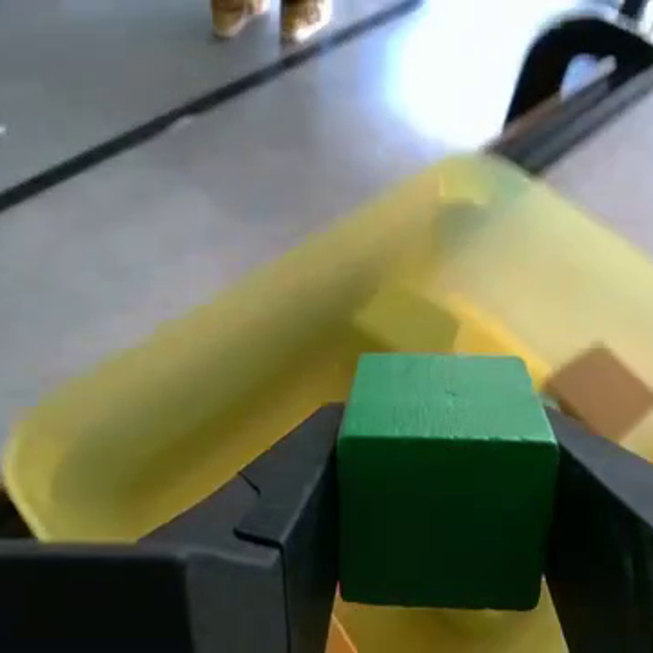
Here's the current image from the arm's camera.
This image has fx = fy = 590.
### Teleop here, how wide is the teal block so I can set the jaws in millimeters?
Around 30 mm across.

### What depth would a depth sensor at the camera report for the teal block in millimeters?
About 82 mm from the camera.

